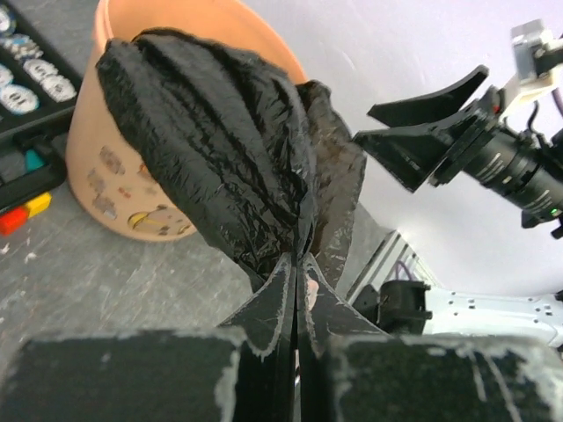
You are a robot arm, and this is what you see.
the depth at the spot at pixel (189, 174)?
Approx. 17.7 centimeters.
the depth at the spot at pixel (46, 227)?
Approx. 45.2 centimeters.
the depth at the spot at pixel (161, 194)?
Approx. 39.8 centimeters.
the depth at the spot at pixel (471, 76)?
Approx. 36.0 centimeters.
